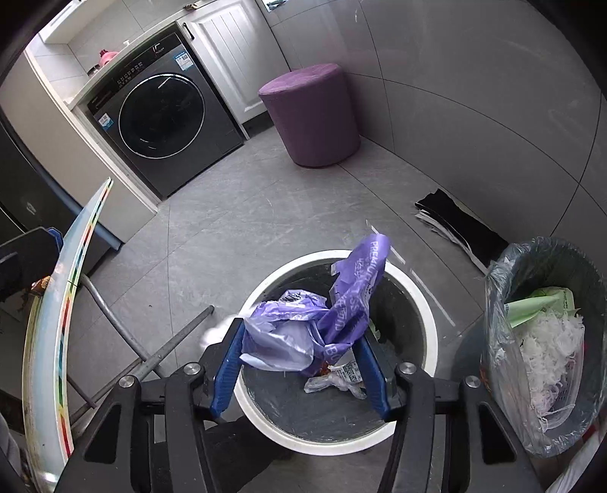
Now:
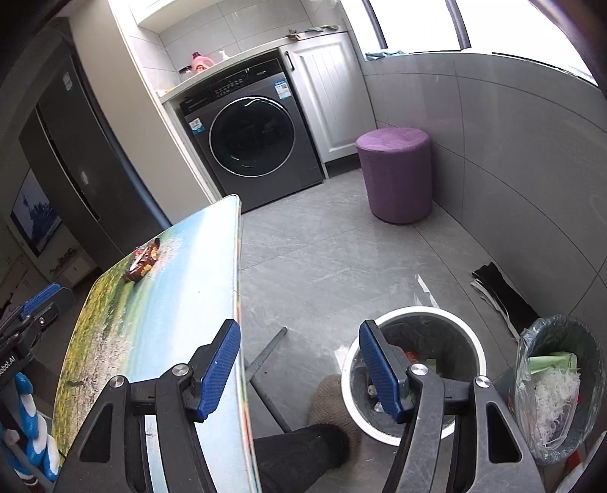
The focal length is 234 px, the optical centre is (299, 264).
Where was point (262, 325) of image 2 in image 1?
[191, 309]
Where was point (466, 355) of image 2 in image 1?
[404, 309]
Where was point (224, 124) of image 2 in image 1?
[131, 112]
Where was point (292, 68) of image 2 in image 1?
[192, 38]
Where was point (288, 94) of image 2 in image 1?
[190, 63]
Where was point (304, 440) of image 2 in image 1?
[207, 442]
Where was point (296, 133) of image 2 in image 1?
[204, 101]
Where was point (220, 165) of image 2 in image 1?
[136, 154]
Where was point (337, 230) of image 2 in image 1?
[257, 188]
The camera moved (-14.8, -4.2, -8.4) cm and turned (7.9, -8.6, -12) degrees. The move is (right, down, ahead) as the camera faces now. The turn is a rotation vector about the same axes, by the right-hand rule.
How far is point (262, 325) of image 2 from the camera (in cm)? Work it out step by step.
In image 1: (191, 309)
Lens distortion: too large to triangulate
Depth by eye ≈ 81.1 cm
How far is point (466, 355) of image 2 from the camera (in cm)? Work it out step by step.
In image 1: (404, 309)
Lens distortion: too large to triangulate
Depth by eye ≈ 31.2 cm
